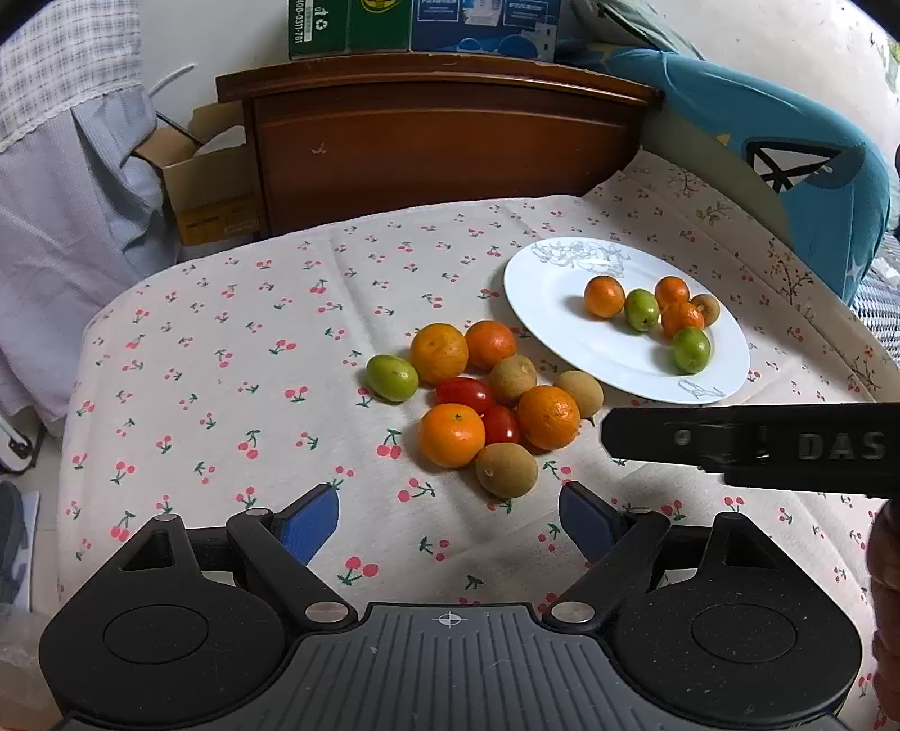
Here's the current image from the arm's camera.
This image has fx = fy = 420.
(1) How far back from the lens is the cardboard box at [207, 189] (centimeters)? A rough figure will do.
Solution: ~45 cm
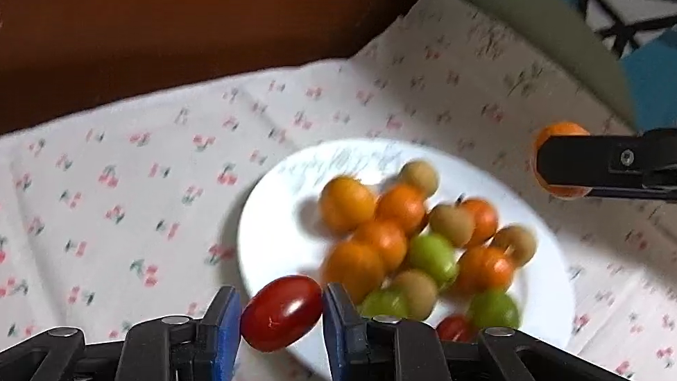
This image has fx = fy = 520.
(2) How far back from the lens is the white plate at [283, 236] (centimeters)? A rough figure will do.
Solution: ~29 cm
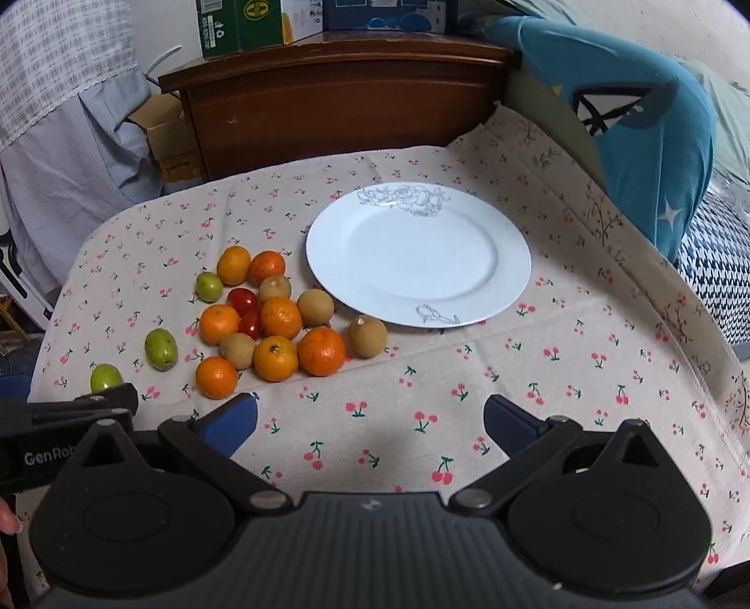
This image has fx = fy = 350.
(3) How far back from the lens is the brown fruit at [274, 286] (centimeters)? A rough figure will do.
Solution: ~27 cm
